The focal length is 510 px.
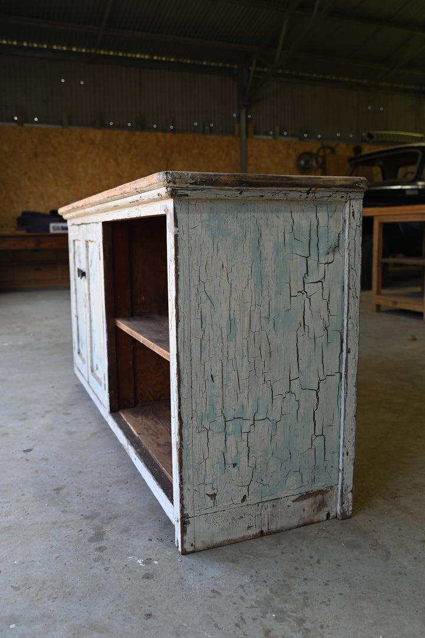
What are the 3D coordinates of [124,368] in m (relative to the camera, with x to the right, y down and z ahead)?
(-0.39, 0.22, 2.21)

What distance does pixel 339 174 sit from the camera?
1088 centimetres

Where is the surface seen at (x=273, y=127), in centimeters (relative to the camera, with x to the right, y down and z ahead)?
(127, -399, 1052)

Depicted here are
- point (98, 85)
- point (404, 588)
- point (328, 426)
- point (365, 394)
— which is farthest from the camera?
point (98, 85)

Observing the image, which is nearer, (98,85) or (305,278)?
(305,278)

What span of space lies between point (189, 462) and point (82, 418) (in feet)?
3.87

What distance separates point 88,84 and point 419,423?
8.86m

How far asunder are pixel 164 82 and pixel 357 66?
13.5 feet

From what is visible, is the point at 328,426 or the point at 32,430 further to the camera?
the point at 32,430

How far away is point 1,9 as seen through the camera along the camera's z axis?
7.72 meters

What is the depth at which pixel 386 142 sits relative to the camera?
1130cm

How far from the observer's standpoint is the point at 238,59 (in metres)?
9.78

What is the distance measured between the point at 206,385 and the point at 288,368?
24 centimetres

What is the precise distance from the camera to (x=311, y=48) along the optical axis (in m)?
9.80

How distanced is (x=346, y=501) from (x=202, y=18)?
8984 mm

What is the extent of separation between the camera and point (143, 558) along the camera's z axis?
51.4 inches

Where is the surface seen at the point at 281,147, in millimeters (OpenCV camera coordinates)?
(1399, -3488, 10289)

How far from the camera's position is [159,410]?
220 cm

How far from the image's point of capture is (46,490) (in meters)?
1.68

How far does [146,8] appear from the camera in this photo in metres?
8.12

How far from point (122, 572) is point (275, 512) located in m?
0.44

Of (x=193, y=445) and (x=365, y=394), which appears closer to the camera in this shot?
(x=193, y=445)

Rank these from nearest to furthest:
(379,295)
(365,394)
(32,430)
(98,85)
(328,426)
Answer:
(328,426), (32,430), (365,394), (379,295), (98,85)
